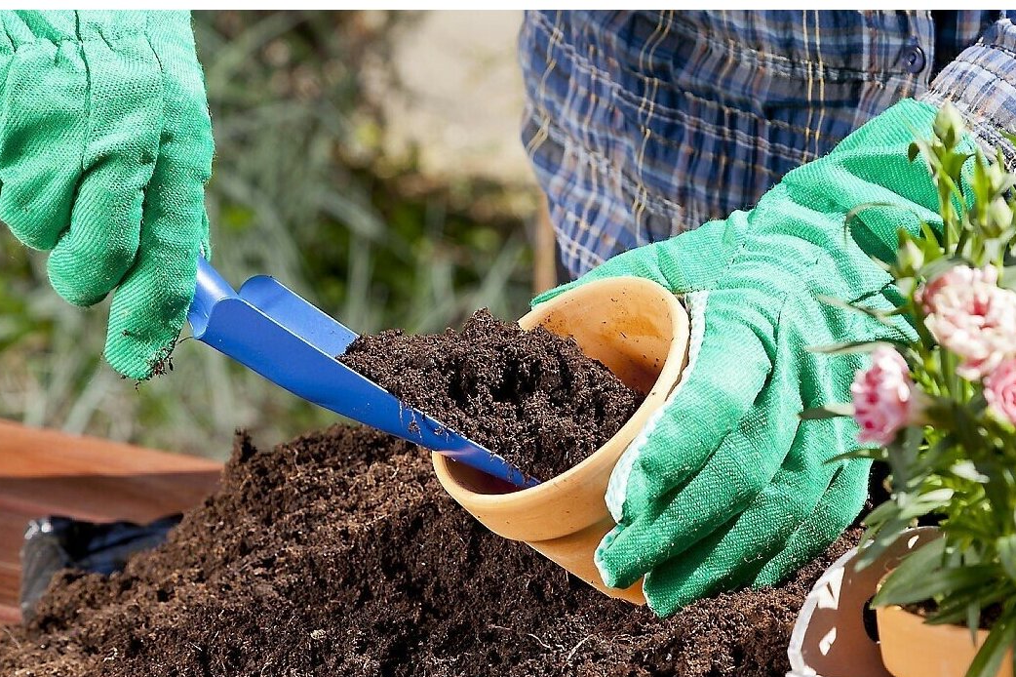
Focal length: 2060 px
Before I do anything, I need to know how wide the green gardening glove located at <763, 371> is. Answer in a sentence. Width-wise, the green gardening glove located at <763, 371> comes in at 13.2 centimeters.
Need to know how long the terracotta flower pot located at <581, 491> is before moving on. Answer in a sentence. End to end, the terracotta flower pot located at <581, 491> spans about 11.7 centimeters.
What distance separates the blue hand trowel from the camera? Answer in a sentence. The blue hand trowel has a depth from the camera of 81.3 centimeters.
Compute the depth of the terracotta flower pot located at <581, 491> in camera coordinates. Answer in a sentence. In this image, the depth of the terracotta flower pot located at <581, 491> is roughly 79.3 centimeters.
